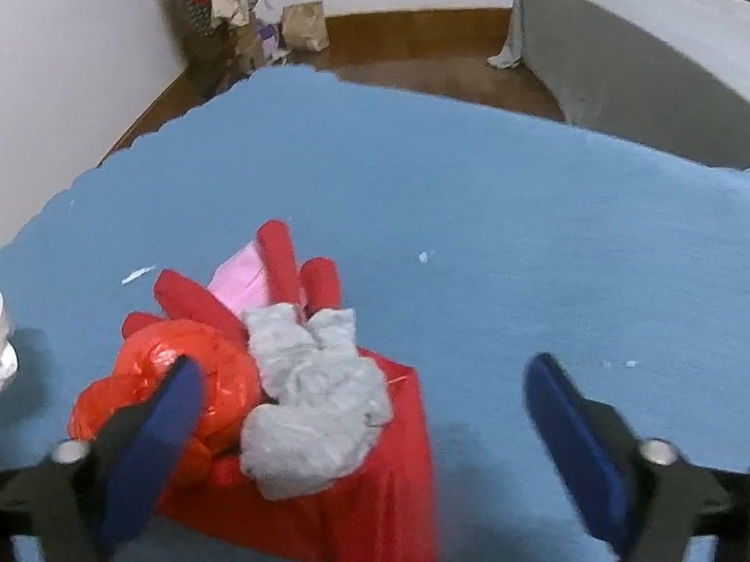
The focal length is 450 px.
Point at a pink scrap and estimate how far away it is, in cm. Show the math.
Position in the image: (238, 287)
Edges: (211, 292), (266, 270)
Size in pixels = √((266 - 211)² + (292 - 270)²) = 59 px
True size ≈ 2.7 cm
Distance = focal length · true size / size in pixels = 450 · 2.7 / 59 = 20.6 cm
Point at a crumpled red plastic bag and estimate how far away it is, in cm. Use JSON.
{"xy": [226, 374], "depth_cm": 13.6}
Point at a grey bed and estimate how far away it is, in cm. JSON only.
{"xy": [694, 84], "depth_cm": 69.8}
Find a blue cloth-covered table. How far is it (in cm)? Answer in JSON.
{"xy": [548, 231], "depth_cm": 23.7}
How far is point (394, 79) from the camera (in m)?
1.805
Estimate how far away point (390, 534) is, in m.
0.118
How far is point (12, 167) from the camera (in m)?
0.789
